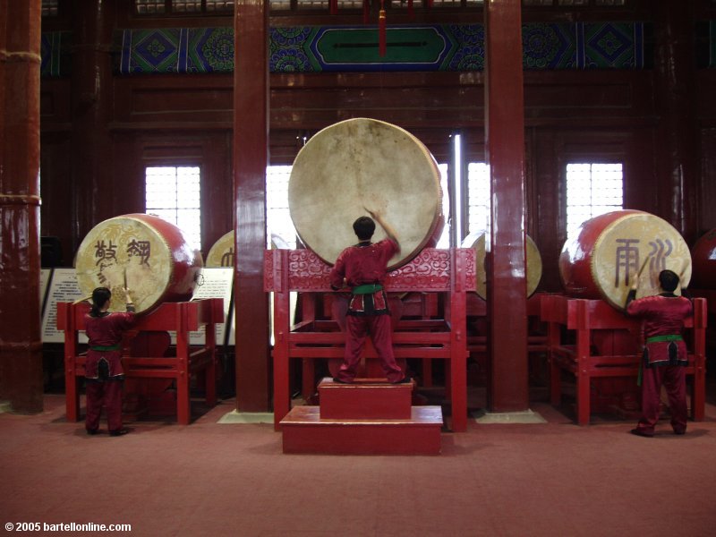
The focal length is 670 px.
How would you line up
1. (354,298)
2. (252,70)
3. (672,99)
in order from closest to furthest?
(354,298), (252,70), (672,99)

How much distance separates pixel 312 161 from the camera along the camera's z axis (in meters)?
5.04

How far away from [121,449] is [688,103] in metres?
7.57

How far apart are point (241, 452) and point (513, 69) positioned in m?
3.67

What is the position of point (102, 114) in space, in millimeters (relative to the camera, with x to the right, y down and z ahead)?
(-3325, -2009, 8773)

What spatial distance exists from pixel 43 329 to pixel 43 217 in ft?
7.40

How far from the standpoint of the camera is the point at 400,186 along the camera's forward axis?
192 inches

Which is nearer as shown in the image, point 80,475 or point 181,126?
point 80,475

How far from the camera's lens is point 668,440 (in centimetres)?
469

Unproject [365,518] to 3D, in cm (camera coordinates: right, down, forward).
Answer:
(4, 119, 321)

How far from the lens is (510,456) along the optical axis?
4.30 meters

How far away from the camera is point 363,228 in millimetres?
4637

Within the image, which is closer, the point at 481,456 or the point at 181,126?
the point at 481,456

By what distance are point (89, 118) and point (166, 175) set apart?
3.91ft

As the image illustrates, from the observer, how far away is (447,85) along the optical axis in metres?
8.66

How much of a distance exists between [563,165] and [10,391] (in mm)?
6784

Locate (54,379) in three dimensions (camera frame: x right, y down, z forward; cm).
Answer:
(-344, 126, 764)

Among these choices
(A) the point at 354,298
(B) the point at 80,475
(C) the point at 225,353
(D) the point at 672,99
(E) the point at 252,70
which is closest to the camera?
(B) the point at 80,475

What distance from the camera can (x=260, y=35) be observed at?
5.63 meters

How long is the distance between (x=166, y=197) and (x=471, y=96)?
4231mm

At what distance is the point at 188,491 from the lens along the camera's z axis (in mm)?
3648

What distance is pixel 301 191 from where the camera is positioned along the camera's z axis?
5.07m

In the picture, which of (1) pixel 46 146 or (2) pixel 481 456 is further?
(1) pixel 46 146
